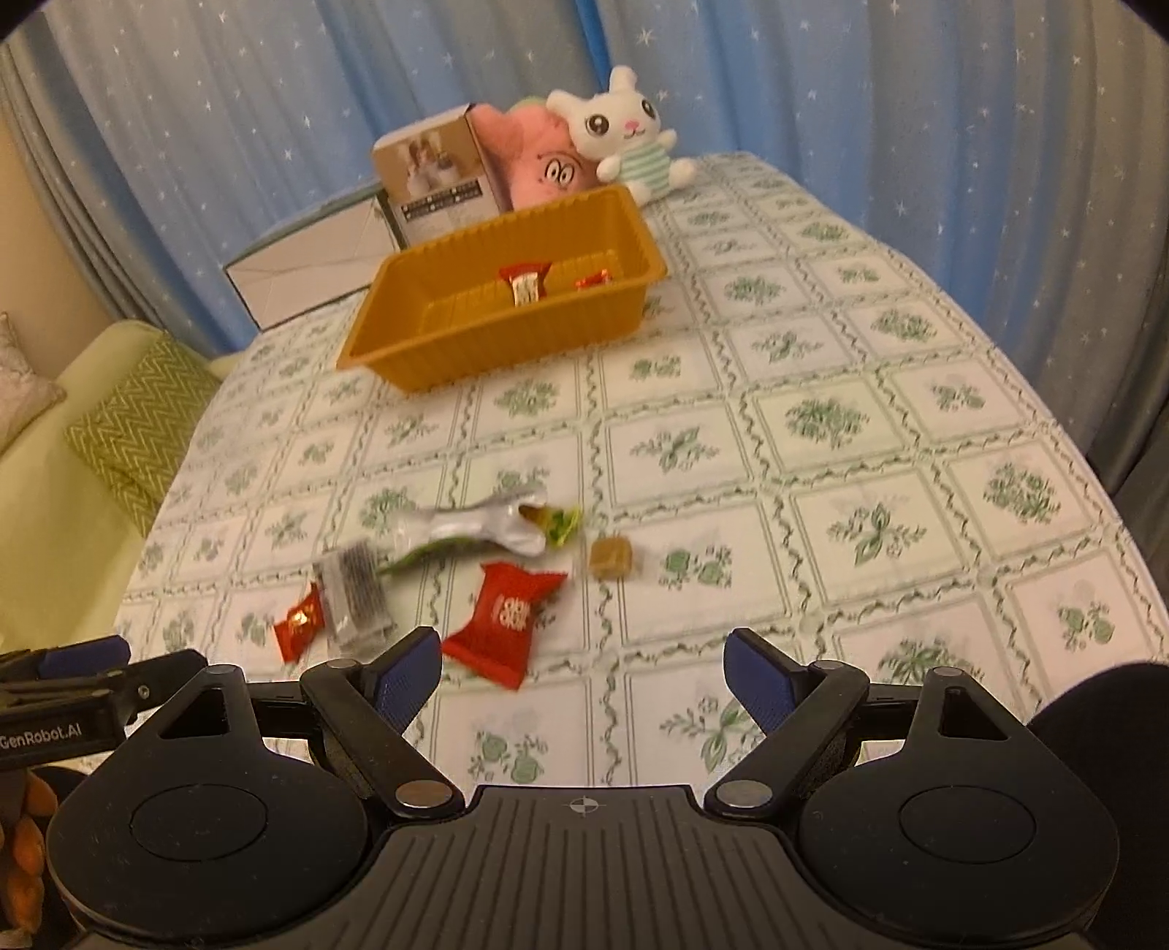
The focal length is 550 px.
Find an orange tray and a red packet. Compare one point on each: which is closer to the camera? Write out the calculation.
Orange tray: pixel (452, 294), depth ≈ 55.6 cm
Red packet: pixel (493, 644), depth ≈ 26.3 cm
Comparison: 26.3 < 55.6
Answer: red packet
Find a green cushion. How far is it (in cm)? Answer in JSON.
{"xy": [131, 440], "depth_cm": 97.5}
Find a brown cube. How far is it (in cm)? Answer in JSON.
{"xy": [611, 555], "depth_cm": 28.7}
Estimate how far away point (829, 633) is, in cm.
23.7
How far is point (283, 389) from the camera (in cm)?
54.9
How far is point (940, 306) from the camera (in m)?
0.364
